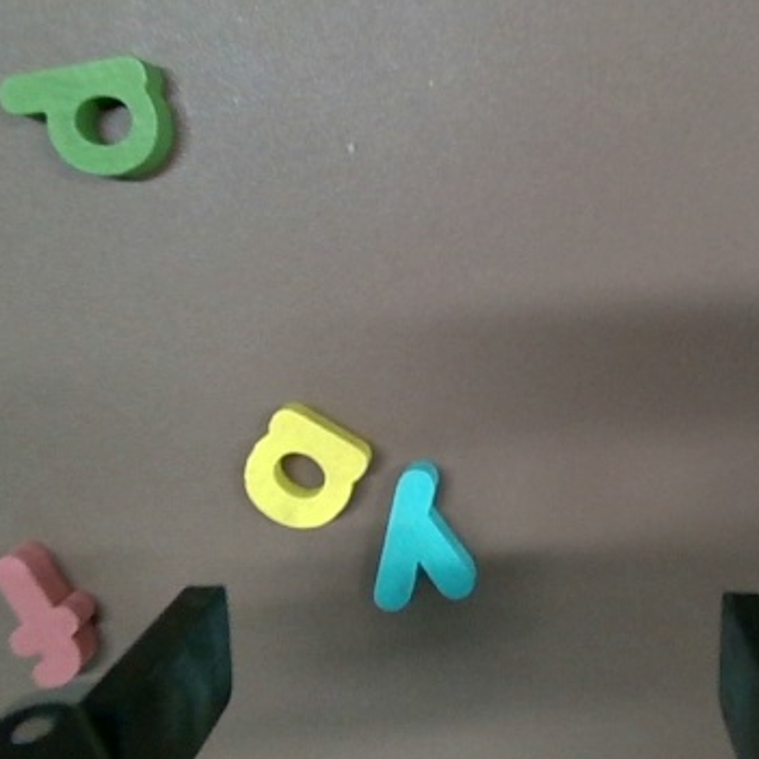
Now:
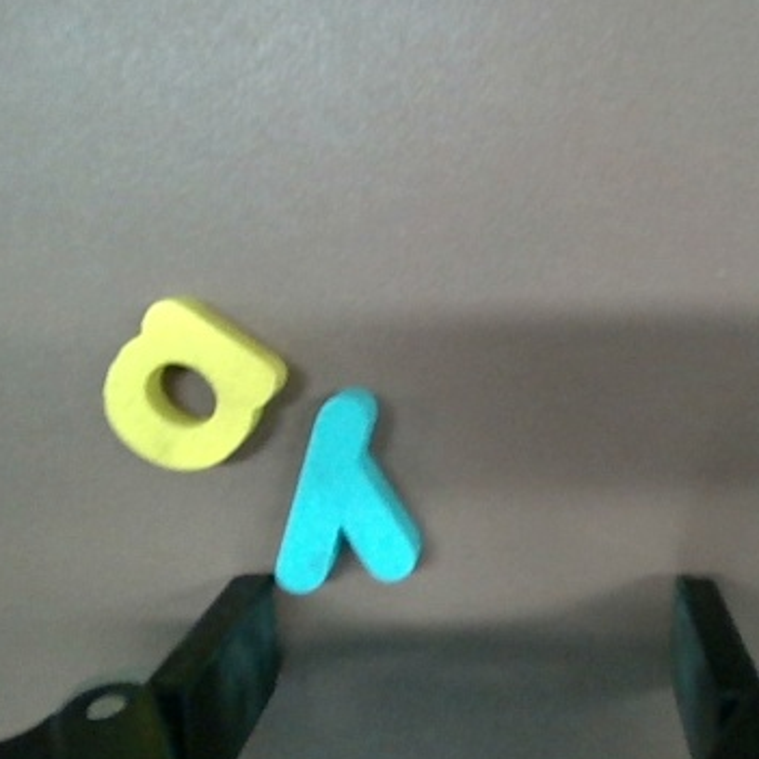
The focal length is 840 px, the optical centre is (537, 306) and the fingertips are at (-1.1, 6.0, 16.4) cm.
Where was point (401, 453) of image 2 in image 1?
[458, 506]
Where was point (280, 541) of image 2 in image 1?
[375, 575]
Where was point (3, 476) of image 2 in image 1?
[172, 539]
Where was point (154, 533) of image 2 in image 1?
[284, 573]
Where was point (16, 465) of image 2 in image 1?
[181, 531]
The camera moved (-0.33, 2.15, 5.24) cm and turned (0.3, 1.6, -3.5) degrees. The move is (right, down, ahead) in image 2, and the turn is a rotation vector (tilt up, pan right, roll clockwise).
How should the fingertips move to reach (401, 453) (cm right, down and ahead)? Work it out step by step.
In image 1: (458, 506)
Lens distortion: small
With the camera's turn undone = (458, 506) rotated by (-0.3, -1.6, 3.5) degrees = (422, 505)
Shift in y = 505 − 453 = 52 px
Pixels from centre = 505 − 306 = 199 px
Depth = (focal length × move down − pixels from centre × move ahead) ÷ shift = (840 × 2.15 − 199 × 5.24) ÷ 52 = (1806 − 1042.76) ÷ 52 = 763.24 ÷ 52 = 14.7 cm
Right of the camera = (x − centre x) × depth ÷ focal length = (401 − 537) × 14.7 ÷ 840 = -2.4 cm
Down from the camera = (y − centre y) × depth ÷ focal length = (453 − 306) × 14.7 ÷ 840 = 2.6 cm
From the fingertips = (right, down, depth) − fingertips = (-2.4, 2.6, 14.7) − (-1.1, 6.0, 16.4) = (-1.3, -3.4, -1.7) cm
Between the fingers? no
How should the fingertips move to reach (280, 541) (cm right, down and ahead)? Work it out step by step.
In image 1: (375, 575)
Lens distortion: small
With the camera's turn undone = (375, 575) rotated by (-0.3, -1.6, 3.5) degrees = (334, 570)
Shift in x = 334 − 280 = 54 px
Pixels from centre = 334 − 537 = -203 px
Depth = (focal length × move right − pixels from centre × move ahead) ÷ shift = (840 × (-0.33) − (-203) × 5.24) ÷ 54 = (-277.2 − (-1063.72)) ÷ 54 = 786.52 ÷ 54 = 14.6 cm
Right of the camera = (x − centre x) × depth ÷ focal length = (280 − 537) × 14.6 ÷ 840 = -4.5 cm
Down from the camera = (y − centre y) × depth ÷ focal length = (541 − 306) × 14.6 ÷ 840 = 4.1 cm
From the fingertips = (right, down, depth) − fingertips = (-4.5, 4.1, 14.6) − (-1.1, 6.0, 16.4) = (-3.4, -1.9, -1.8) cm
Between the fingers? no
